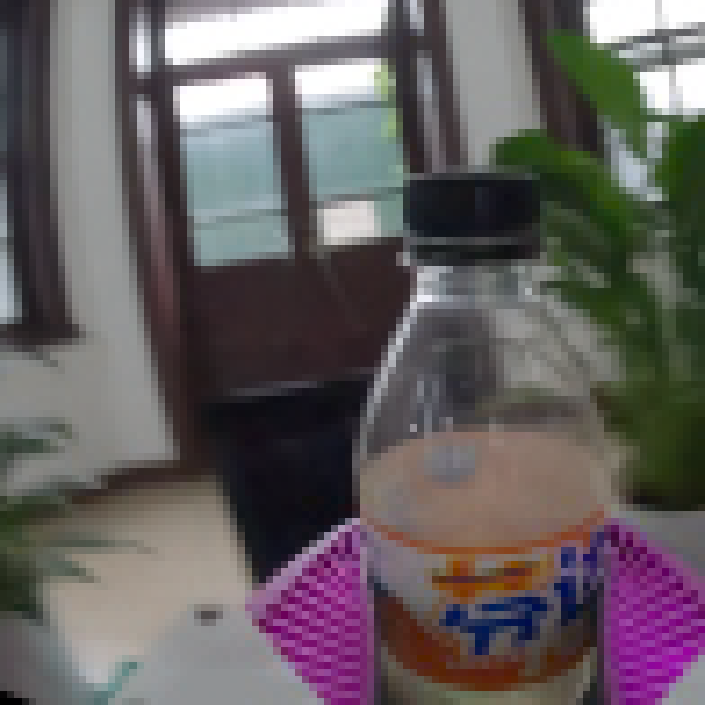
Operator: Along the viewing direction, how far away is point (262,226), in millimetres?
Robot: about 4205mm
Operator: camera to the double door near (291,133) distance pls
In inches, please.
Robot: about 160.8in
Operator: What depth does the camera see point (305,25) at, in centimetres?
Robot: about 393.0cm
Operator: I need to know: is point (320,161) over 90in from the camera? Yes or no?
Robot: yes
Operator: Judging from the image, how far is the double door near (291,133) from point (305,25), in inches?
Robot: about 30.6in
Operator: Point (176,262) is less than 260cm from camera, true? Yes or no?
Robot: no
